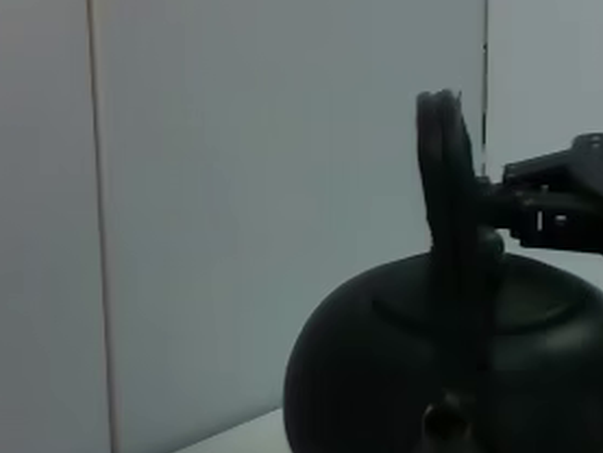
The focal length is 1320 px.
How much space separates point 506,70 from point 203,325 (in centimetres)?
35.6

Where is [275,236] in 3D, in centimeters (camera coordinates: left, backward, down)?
(1.5, -76.8, 0.6)

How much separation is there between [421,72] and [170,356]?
298 millimetres

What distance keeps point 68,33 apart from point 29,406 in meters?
0.174

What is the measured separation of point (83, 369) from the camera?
0.645 metres

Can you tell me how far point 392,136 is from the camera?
2.841ft

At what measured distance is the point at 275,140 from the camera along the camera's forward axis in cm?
76.2

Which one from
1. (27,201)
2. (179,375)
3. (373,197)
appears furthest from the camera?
(373,197)

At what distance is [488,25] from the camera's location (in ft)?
3.170

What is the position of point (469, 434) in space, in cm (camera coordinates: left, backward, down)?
(-4.9, -38.7, 6.1)

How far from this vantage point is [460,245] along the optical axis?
402 millimetres

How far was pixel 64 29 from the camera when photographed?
0.621m

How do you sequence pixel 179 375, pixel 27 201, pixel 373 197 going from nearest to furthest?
1. pixel 27 201
2. pixel 179 375
3. pixel 373 197

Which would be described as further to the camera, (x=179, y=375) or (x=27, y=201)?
(x=179, y=375)

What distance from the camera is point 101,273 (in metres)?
0.650

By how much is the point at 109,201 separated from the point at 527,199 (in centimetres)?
25.3

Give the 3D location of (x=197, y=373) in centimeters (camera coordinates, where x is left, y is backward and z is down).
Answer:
(5.7, -71.6, 8.0)

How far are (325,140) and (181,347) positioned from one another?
0.563ft

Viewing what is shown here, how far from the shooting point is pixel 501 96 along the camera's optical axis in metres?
0.967

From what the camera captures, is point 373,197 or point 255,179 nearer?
point 255,179

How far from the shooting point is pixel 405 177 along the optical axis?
88.5cm
